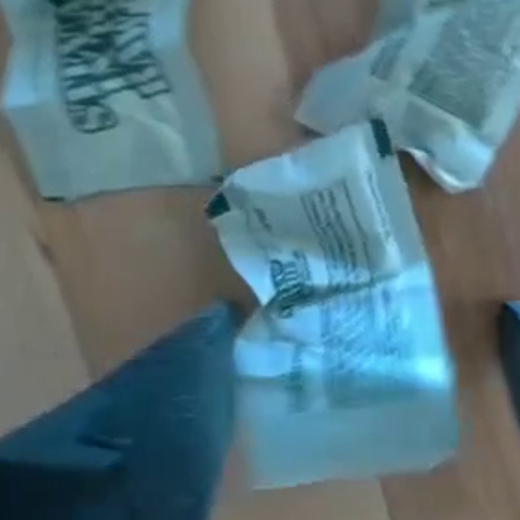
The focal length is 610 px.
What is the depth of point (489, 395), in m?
0.11
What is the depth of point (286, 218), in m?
0.10
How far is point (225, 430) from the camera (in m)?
0.10
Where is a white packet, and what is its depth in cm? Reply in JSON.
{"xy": [345, 373], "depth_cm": 9.6}
